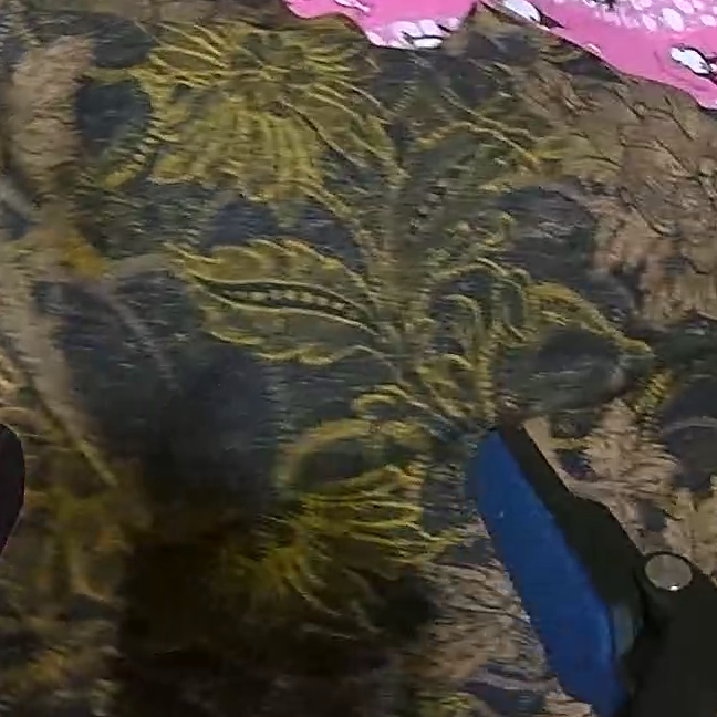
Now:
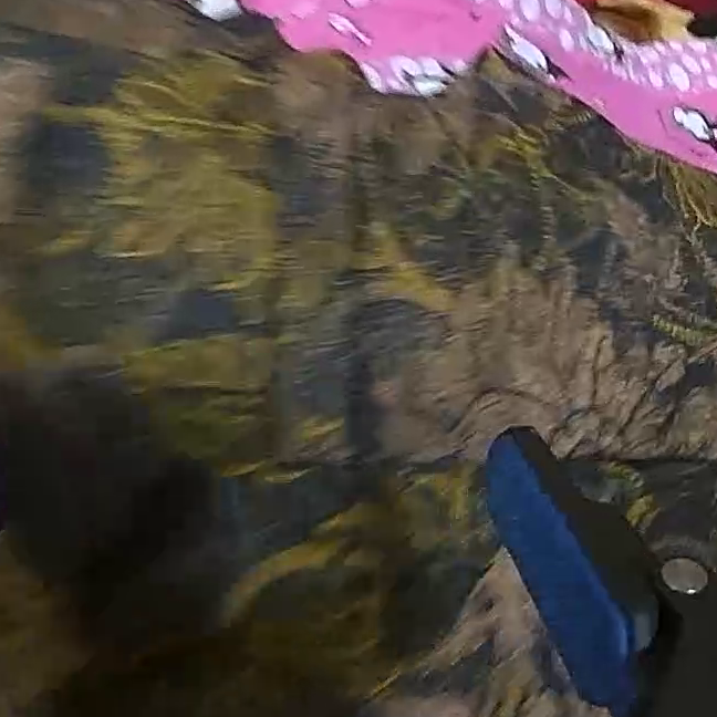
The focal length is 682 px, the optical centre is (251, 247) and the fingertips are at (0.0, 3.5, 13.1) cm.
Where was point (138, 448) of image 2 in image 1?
[191, 340]
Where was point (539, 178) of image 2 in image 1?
[537, 113]
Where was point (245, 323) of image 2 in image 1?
[277, 230]
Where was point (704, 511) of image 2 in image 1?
out of view
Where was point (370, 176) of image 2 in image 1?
[375, 107]
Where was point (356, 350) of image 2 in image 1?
[378, 252]
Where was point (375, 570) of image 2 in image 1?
[413, 438]
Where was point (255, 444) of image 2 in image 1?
[291, 333]
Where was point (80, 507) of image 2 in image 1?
[144, 390]
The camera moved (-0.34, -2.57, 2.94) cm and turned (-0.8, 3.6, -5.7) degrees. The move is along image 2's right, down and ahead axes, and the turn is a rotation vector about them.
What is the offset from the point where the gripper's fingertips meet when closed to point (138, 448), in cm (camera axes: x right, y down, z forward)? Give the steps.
In image 1: (191, 340)
Lens distortion: small
With the camera's turn undone = (191, 340) rotated by (0.8, -3.6, 5.7) degrees = (139, 322)
Parallax in y = 322 - 448 = -126 px
Pixels from centre = 322 - 247 = 75 px
Depth = (focal length * move down - pixels from centre * move ahead) / parallax = (682 * (-2.57) - 75 * 2.94) / (-126) = (-1752.74 - 220.5) / (-126) = -1973.24 / (-126) = 15.7 cm
Right of the camera: about -2.7 cm
Down from the camera: about 4.8 cm
From the fingertips = (right, down, depth) - fingertips = (-2.7, 4.8, 15.7) - (0.0, 3.5, 13.1) = (-2.7, 1.3, 2.6) cm
Is that point where the fingertips would close? no
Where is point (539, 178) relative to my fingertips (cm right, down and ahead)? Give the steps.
In image 1: (537, 113)
Lens distortion: too large to triangulate
Estimated depth: about 20.0 cm
Right of the camera: about 9.0 cm
Down from the camera: about -2.2 cm
From the fingertips = (right, down, depth) - fingertips = (9.0, -2.2, 20.0) - (0.0, 3.5, 13.1) = (9.0, -5.7, 6.9) cm
Is that point where the fingertips would close? no
